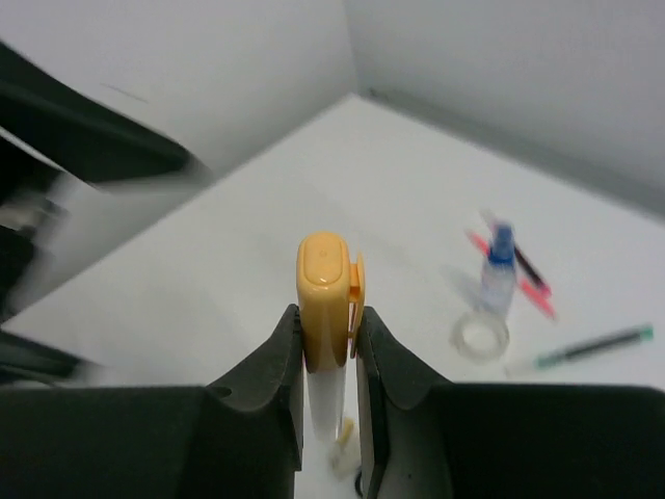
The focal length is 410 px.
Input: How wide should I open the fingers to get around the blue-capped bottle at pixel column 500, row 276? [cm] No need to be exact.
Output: 3 cm
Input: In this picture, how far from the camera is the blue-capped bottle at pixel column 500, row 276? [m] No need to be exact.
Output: 0.37 m
